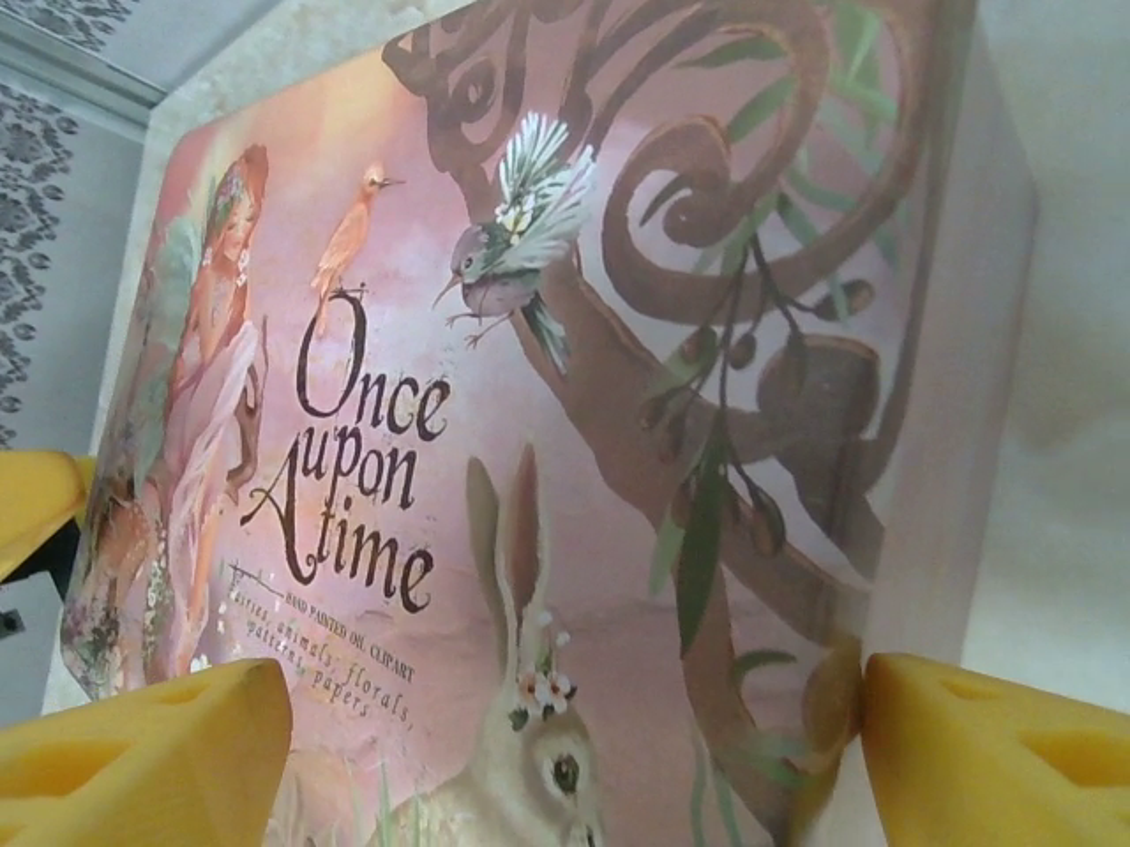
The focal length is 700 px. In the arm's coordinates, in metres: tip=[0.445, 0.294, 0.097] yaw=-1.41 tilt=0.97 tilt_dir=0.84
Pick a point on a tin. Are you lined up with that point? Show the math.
Tin: at (618, 528)
Going straight down, the gripper lands at: (570, 693)
Error right in the image ≈ 0.013 m
Error up in the image ≈ 0.021 m
Image right, in the arm's axes = (cos(yaw), sin(yaw)) = (cos(-1.41), sin(-1.41)) = (0.160, -0.987)
Image up, in the arm's axes = (-sin(yaw), cos(yaw)) = (0.987, 0.160)
Move = error right × image right + error up × image up = 0.013 × (0.160, -0.987) + 0.021 × (0.987, 0.160) = (0.023, -0.009) m
Goal = tip + move = (0.445, 0.294) + (0.023, -0.009) = (0.468, 0.285) m
Length of the move = √(0.023² + (-0.009)²) = 0.025 m
Lined up (within 0.02 m)? 0.025 ≥ 0.02, so no
